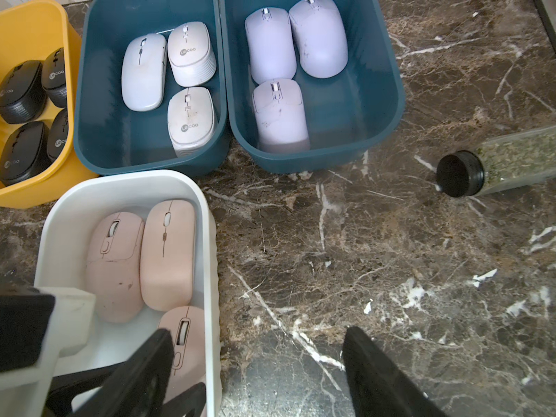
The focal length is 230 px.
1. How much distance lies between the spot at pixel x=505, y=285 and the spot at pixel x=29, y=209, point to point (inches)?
21.7
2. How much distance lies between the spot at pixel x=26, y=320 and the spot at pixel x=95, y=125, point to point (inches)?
8.8
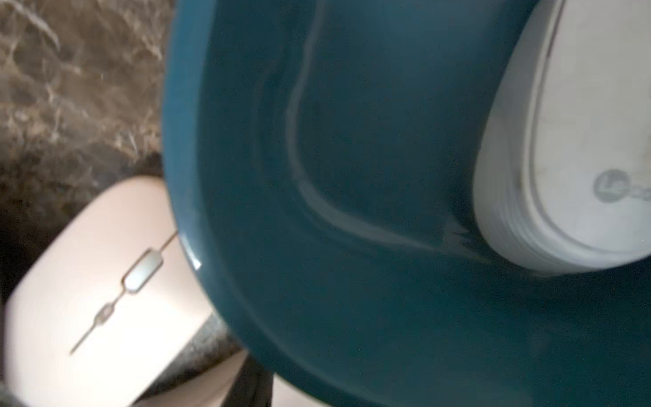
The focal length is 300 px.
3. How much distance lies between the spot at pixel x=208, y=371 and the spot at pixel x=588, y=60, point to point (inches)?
6.7
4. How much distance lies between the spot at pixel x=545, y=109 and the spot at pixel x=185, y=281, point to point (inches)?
4.8
